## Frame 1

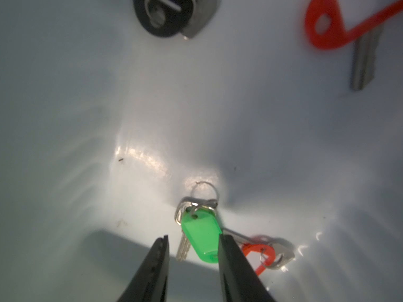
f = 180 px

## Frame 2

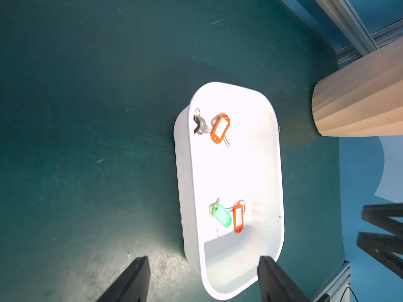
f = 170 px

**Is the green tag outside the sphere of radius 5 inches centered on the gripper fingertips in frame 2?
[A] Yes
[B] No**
[A] Yes

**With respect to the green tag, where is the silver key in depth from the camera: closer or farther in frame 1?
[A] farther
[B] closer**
[B] closer

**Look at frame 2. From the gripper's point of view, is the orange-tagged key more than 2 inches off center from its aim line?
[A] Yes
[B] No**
[B] No

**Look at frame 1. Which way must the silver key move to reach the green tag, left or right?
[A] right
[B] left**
[B] left

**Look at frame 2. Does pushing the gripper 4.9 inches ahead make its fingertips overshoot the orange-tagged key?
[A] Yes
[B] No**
[B] No

